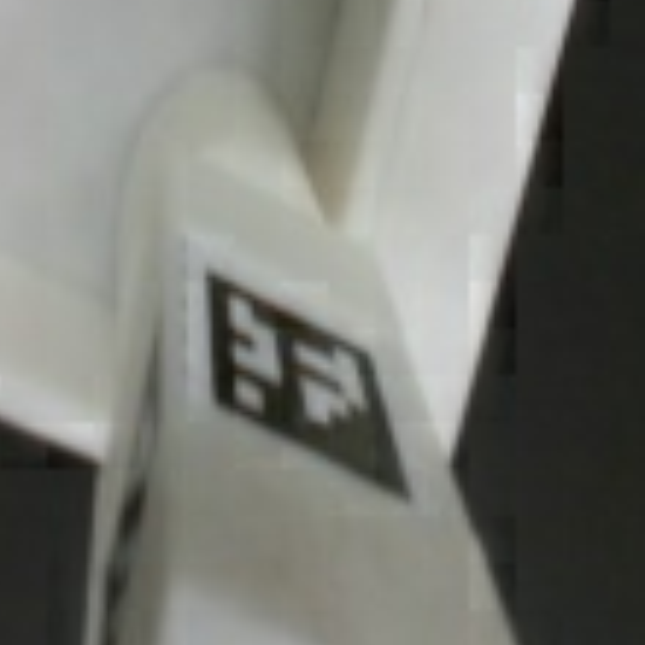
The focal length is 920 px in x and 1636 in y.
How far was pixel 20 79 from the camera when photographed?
0.472 ft

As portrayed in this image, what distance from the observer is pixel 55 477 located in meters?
0.162

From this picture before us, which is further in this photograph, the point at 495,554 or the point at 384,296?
the point at 495,554

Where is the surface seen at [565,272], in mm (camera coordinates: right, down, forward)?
(45, -5, 176)

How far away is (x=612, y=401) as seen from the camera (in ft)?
0.604

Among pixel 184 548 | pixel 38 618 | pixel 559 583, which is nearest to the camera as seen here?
pixel 184 548

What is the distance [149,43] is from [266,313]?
0.057 metres

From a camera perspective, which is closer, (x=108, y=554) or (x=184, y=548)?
(x=184, y=548)

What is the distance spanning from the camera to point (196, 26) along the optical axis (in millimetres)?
148

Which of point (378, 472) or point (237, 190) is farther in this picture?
point (237, 190)

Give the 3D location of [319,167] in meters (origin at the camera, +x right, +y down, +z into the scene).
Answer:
(0.000, -0.014, 0.149)

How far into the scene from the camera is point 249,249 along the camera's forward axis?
0.109 meters

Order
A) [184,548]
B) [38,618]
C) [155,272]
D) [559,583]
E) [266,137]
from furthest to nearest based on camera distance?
1. [559,583]
2. [38,618]
3. [266,137]
4. [155,272]
5. [184,548]

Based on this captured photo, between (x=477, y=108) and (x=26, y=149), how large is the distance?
71 mm

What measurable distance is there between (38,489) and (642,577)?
0.119 meters

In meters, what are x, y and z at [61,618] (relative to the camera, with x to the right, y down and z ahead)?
(-0.047, 0.030, 0.169)

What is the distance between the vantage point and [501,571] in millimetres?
187

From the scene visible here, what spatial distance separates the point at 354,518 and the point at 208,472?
0.013 m

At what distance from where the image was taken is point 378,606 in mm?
75

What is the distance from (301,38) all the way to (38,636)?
7.8 cm

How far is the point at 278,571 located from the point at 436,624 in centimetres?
1.4

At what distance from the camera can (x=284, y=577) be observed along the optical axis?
0.072m

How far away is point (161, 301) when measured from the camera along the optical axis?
9.6 centimetres
